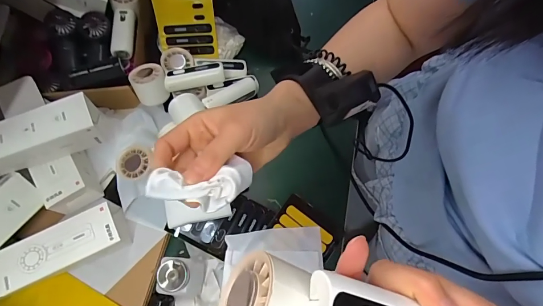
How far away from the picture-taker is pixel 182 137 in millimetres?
275

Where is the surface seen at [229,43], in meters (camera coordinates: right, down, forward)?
(-0.084, -0.215, 0.671)

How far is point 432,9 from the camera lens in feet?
1.146

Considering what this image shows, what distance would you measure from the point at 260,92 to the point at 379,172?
0.940 feet

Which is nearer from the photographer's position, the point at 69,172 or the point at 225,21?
the point at 69,172

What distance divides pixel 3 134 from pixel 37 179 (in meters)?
0.082

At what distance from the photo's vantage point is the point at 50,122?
0.465 meters

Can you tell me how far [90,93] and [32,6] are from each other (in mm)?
202

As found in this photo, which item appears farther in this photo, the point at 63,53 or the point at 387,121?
the point at 63,53

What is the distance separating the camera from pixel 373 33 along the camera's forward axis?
377mm

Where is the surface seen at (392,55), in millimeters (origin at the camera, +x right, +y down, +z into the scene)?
(129, -104, 369)

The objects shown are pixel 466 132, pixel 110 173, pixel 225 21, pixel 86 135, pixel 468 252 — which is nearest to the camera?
pixel 466 132

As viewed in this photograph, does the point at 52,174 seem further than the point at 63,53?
No

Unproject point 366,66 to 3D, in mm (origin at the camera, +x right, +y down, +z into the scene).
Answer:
(101, -93, 370)

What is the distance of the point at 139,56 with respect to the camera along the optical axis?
2.009 feet

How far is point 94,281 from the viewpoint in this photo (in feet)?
1.678

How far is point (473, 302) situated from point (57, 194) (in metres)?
0.530

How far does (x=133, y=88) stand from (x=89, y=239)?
25.1 centimetres

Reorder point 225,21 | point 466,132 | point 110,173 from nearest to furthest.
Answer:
point 466,132
point 110,173
point 225,21

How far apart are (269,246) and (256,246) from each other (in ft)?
0.074

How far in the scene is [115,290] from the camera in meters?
0.511

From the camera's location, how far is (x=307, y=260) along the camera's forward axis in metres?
0.562

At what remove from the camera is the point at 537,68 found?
20.3 centimetres
